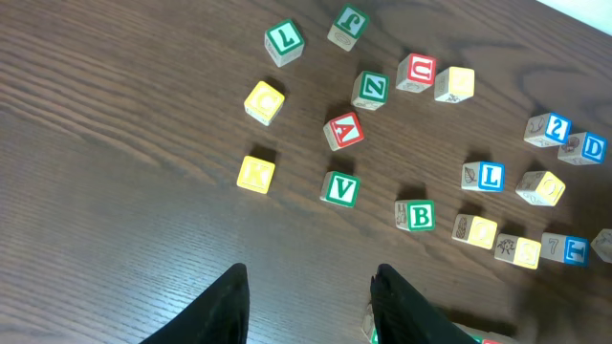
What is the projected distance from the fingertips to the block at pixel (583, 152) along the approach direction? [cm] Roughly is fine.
Still 26 centimeters.
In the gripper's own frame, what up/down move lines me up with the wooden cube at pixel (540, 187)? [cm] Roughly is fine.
It's 9 centimeters down.
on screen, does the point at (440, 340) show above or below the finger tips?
The point at (440, 340) appears below the finger tips in the photo.
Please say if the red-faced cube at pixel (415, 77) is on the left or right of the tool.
The red-faced cube at pixel (415, 77)? right.
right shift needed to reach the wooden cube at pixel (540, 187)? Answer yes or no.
yes
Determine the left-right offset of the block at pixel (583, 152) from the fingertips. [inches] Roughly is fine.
13 inches to the right.
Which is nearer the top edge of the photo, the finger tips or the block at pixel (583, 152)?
The block at pixel (583, 152) is closer to the top edge than the finger tips.
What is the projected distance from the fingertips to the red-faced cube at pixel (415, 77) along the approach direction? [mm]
Roughly 268 millimeters ahead of the tips.
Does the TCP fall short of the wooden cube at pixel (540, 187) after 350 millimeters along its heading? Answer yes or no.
no
